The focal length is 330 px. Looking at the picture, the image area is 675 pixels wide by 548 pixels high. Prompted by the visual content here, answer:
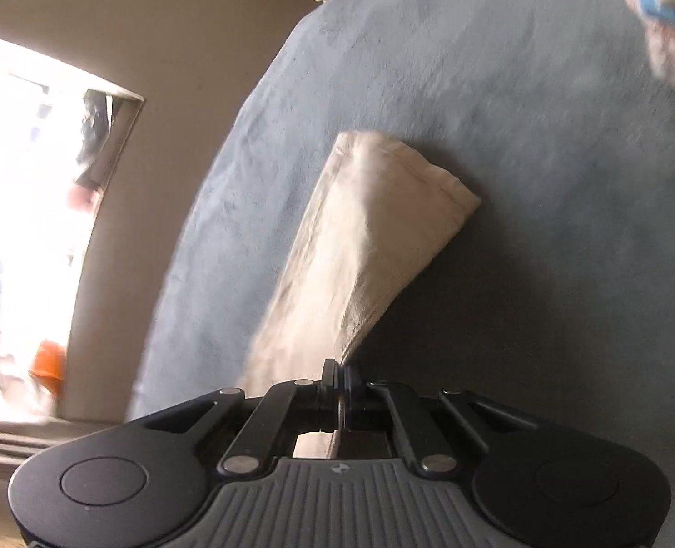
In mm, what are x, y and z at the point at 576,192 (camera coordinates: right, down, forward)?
(145, -50, 163)

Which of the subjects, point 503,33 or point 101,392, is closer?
point 503,33

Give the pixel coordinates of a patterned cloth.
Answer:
[671,42]

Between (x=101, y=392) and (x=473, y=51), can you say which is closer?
(x=473, y=51)

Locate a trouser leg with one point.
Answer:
[371,247]

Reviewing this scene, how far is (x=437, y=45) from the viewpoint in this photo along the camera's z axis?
0.258m

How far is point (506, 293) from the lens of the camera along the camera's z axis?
177 millimetres

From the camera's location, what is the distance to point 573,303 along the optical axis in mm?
150

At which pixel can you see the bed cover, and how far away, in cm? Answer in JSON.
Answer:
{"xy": [548, 201], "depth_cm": 17.4}

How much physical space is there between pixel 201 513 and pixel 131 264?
4.137ft

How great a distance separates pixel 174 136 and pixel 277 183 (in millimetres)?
916

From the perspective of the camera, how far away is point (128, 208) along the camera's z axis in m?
1.017

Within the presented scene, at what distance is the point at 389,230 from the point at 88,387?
1.481 metres

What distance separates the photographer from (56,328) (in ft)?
3.549

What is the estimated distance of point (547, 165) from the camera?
7.03 inches

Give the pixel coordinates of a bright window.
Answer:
[21, 201]

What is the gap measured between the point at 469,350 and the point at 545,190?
0.363 feet

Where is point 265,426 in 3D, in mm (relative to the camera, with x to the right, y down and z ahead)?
(-16, 34, 68)

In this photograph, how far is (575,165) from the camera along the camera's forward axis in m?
0.165

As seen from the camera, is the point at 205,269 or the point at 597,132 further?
the point at 205,269

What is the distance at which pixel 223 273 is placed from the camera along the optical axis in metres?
0.405
